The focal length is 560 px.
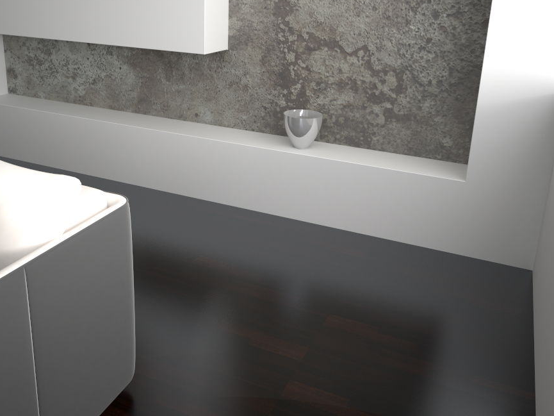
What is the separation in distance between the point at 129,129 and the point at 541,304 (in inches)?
95.1

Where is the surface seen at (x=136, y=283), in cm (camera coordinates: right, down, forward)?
(-61, 33, 249)

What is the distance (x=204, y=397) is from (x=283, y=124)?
6.01 ft

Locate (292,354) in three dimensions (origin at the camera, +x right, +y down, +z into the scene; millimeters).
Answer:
(54, 522, 2112)

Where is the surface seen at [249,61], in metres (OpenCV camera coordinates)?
(-0.16, -0.86, 3.27)

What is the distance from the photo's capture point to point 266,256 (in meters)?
2.78

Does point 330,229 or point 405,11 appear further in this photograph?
point 330,229

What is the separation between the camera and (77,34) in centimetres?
334

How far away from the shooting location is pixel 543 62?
2.44 m

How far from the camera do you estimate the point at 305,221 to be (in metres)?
3.18

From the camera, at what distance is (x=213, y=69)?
11.1 feet

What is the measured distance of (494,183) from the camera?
2704mm

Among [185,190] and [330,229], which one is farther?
[185,190]

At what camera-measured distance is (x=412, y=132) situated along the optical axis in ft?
10.0

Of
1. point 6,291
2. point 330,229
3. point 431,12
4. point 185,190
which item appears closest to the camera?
point 6,291

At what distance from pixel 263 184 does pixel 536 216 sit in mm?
1391

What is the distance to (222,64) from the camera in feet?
11.0

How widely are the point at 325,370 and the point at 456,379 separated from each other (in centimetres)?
45

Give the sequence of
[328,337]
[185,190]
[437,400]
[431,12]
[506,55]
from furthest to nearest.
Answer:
[185,190]
[431,12]
[506,55]
[328,337]
[437,400]

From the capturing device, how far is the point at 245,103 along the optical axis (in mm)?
3375

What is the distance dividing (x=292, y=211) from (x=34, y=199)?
75.5 inches

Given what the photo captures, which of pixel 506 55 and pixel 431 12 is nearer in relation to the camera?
pixel 506 55

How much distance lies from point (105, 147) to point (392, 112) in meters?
1.80
